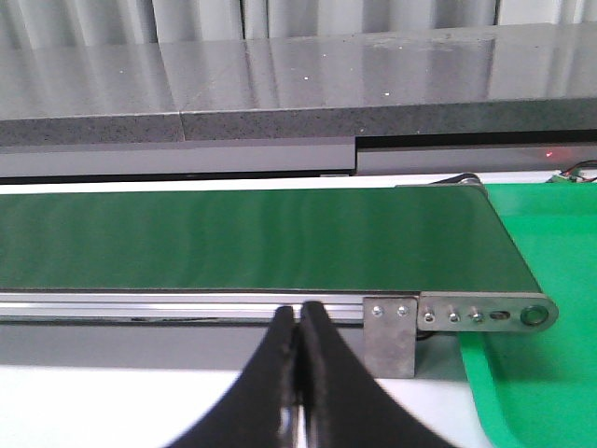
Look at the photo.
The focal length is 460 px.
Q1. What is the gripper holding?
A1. The gripper doesn't appear to be holding anything.

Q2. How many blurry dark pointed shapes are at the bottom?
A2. One

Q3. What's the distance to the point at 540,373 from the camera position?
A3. 12.2 in

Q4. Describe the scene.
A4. A long, flat, dark green surface with a silver metal rail along its front edge runs across the view. Behind it is a grey speckled ledge, and a bright green area is visible on the right. The foreground is white, with a blurry dark pointed shape at the bottom centre.

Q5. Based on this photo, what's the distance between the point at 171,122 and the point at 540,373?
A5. 19.2 in

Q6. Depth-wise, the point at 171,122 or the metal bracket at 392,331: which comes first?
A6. the metal bracket at 392,331

